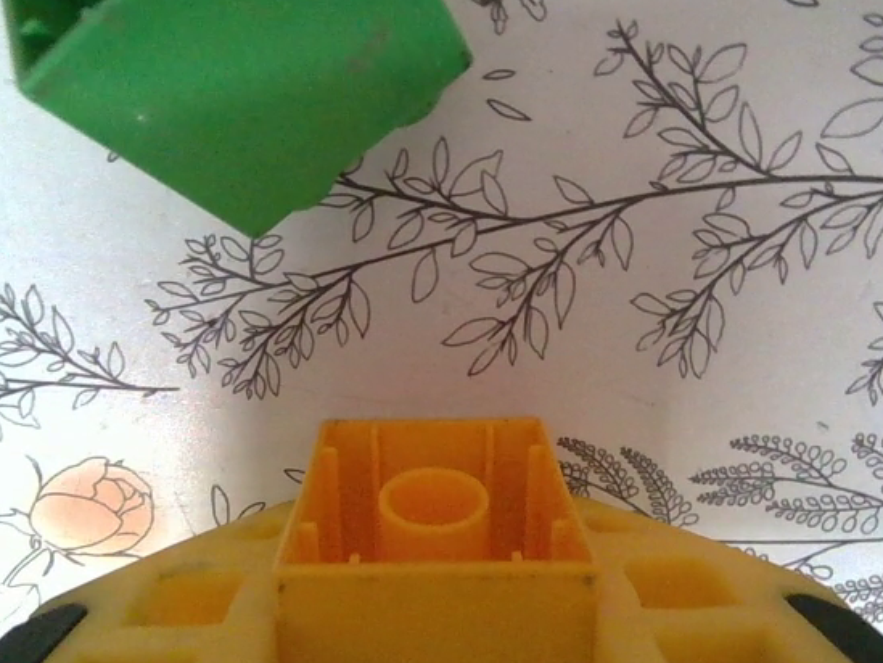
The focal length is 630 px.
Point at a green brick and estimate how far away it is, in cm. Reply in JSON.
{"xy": [229, 50], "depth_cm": 5.3}
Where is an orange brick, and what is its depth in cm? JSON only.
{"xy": [435, 510], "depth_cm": 7.9}
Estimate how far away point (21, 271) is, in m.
0.083
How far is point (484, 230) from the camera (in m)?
0.083
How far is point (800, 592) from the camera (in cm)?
6.3
